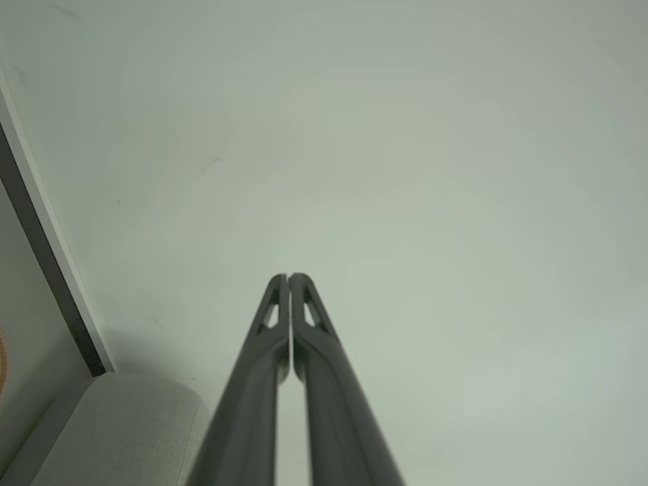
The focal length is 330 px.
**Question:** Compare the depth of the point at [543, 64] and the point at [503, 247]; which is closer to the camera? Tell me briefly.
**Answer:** The point at [543, 64] is nearer the lens.

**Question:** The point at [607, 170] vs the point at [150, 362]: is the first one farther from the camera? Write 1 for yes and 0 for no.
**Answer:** 0

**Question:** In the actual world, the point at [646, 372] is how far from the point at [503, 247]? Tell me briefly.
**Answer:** About 592 mm.

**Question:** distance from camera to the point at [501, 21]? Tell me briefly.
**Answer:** Estimated at 475 mm.

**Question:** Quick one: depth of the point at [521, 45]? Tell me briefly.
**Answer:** The point at [521, 45] sits about 491 mm away.

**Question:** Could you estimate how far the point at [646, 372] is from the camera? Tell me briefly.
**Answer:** Around 854 mm.

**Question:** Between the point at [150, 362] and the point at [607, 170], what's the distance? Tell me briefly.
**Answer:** Straight line: 989 mm.

